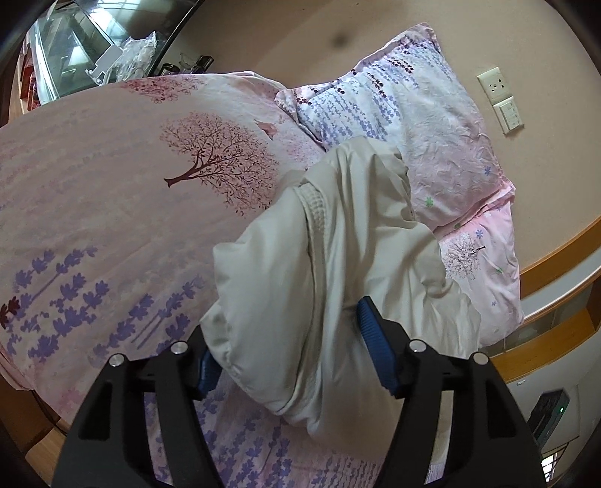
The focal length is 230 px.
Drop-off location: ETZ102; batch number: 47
Does the camera see the spot at (155, 147) at a greater distance than the cream padded jacket at pixel (323, 270)?
Yes

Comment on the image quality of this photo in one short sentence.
The image is fairly clear with soft indoor light and wide-angle distortion.

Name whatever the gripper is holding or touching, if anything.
A bunched-up cream cloth item

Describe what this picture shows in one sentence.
A black two-fingered gripper is at a bundle of cream fabric above a bed with pink and purple tree-patterned bedding and matching pillows, beside a beige wall with switches or sockets.

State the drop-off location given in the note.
ETZ102

